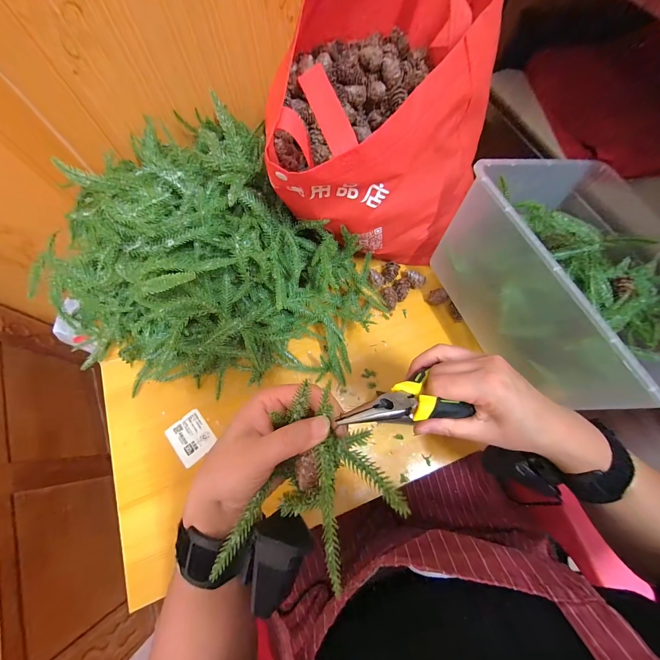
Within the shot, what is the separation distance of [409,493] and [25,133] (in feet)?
2.452

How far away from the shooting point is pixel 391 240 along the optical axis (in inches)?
15.18

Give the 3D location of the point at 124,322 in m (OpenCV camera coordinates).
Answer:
(-0.262, -0.010, 0.365)

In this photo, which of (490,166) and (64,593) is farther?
(64,593)

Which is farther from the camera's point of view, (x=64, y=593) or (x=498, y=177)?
(x=64, y=593)

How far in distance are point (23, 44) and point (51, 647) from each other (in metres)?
0.841

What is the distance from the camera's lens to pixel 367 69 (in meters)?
0.381

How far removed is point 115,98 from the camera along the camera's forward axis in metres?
0.412

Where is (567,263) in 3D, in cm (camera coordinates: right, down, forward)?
(29.0, -8.2, 35.1)

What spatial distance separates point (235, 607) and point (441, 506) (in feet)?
0.918

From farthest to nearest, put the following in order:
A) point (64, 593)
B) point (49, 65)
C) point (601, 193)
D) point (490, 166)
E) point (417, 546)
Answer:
point (64, 593) > point (601, 193) > point (49, 65) > point (490, 166) > point (417, 546)

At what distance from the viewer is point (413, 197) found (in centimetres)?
34.0

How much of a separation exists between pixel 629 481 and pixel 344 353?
0.958ft

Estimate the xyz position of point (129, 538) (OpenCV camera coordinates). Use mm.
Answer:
(-240, 249, 343)

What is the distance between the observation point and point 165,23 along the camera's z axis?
37.4 cm

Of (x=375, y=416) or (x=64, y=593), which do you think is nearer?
(x=375, y=416)

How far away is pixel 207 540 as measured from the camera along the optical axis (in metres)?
0.199

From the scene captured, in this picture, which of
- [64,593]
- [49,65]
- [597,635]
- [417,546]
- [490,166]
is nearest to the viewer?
[597,635]

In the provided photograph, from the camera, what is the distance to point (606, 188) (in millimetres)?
433

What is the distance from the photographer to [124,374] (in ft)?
1.320

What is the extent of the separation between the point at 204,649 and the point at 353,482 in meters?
0.197

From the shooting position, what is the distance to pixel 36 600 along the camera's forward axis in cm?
45.6

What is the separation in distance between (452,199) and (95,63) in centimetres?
50.4
